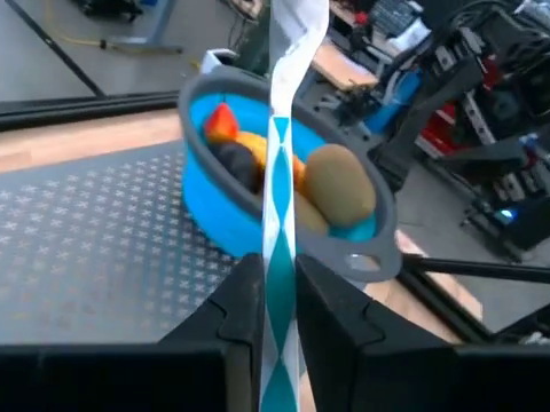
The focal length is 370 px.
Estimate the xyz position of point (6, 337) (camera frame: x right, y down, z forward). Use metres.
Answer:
(-0.129, 0.063, 0.166)

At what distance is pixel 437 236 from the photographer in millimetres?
3398

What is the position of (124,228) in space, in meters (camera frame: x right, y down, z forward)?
(-0.106, 0.016, 0.253)

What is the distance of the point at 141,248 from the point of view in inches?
9.82

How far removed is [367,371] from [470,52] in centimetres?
40.4

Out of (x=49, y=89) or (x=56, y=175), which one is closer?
(x=56, y=175)

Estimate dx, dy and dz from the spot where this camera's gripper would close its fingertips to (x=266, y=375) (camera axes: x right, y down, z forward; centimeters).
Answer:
(-0.4, 2.4, -1.6)

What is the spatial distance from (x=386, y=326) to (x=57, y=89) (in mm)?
2389

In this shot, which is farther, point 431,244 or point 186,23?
point 186,23

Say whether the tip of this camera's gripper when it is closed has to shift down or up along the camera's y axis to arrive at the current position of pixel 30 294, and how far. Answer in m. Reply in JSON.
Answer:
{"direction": "down", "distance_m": 0.027}

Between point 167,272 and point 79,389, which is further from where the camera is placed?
point 167,272

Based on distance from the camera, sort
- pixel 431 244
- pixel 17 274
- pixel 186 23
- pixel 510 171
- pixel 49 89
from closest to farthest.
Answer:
pixel 17 274 < pixel 510 171 < pixel 49 89 < pixel 431 244 < pixel 186 23

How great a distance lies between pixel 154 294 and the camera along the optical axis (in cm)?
23.0

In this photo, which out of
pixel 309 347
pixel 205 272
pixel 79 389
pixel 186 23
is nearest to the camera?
pixel 79 389

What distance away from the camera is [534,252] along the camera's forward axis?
4068 mm

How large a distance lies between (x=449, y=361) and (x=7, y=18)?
116.31 inches

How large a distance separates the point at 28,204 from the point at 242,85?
211 mm

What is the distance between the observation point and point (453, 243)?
3.48 meters

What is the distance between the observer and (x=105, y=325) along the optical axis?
199 millimetres

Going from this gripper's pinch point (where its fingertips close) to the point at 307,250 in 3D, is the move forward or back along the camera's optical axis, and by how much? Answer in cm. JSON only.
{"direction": "forward", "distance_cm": 11.3}

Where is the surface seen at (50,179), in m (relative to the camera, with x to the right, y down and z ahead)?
(-0.155, -0.019, 0.244)

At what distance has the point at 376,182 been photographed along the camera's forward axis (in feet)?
1.18

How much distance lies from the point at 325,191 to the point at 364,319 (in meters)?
0.23

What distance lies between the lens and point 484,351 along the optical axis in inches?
1.43

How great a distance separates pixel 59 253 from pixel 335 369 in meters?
0.20

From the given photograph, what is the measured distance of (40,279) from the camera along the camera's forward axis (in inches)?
7.68

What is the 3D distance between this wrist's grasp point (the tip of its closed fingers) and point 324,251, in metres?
0.12
